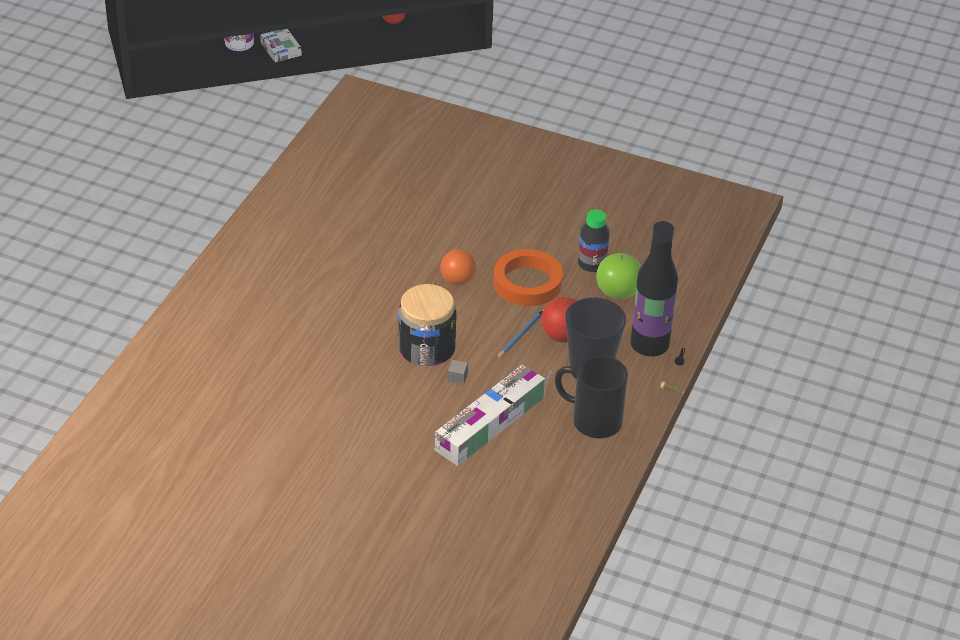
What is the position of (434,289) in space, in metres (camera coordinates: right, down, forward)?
(-0.068, -0.046, 3.071)

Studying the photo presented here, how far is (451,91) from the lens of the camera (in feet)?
16.221

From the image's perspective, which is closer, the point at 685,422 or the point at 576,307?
the point at 576,307

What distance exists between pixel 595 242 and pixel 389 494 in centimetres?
57.6

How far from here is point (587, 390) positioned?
2935 millimetres

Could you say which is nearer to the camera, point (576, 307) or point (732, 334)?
point (576, 307)

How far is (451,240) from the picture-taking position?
10.844ft

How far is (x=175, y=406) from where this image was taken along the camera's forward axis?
9.887 ft

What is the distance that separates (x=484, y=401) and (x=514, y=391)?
0.161ft

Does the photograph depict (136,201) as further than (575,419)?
Yes

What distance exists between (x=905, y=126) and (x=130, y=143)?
6.007ft

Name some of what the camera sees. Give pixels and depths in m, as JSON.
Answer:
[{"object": "block", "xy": [457, 372], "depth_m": 3.049}, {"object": "cup", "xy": [593, 329], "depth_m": 3.087}]

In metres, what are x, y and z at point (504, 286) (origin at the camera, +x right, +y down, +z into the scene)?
(0.038, -0.052, 3.192)

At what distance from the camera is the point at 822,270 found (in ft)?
14.780

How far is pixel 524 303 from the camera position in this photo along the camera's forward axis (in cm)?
319.3

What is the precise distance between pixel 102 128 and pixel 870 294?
5.927 ft

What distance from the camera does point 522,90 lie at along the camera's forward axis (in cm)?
495.6

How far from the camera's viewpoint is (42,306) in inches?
171.08
